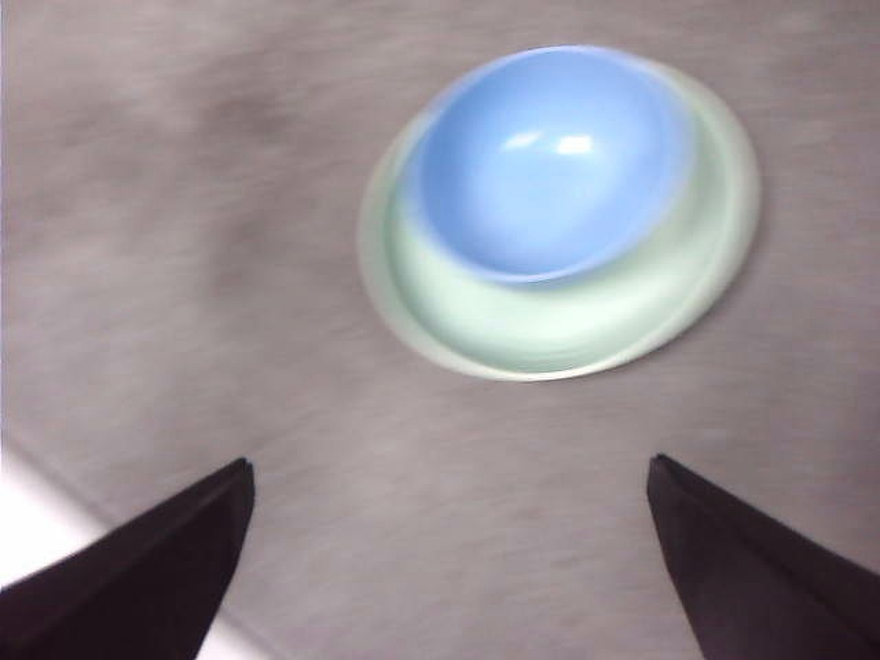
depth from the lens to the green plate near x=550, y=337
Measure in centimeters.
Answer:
32.9 centimetres.
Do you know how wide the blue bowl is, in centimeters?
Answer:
13.6 centimetres.
